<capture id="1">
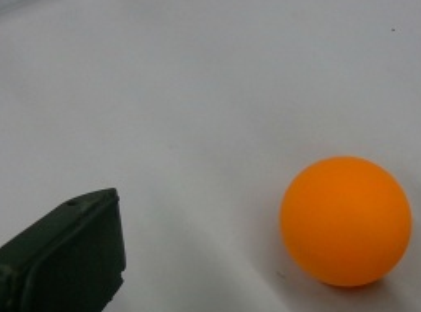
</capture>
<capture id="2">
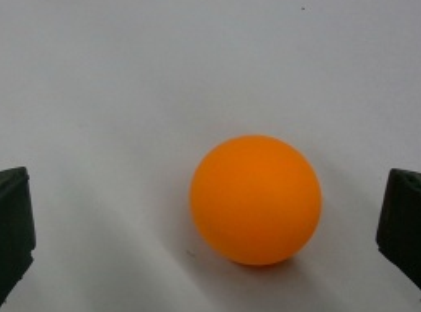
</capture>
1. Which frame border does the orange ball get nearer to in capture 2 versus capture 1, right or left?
left
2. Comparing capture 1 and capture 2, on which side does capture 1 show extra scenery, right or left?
left
